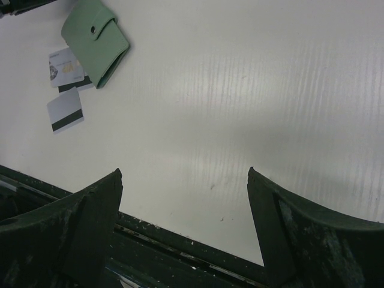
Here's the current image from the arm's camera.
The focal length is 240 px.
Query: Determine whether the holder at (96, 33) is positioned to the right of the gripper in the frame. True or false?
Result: false
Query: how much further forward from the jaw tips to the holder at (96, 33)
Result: 22.8 centimeters forward.
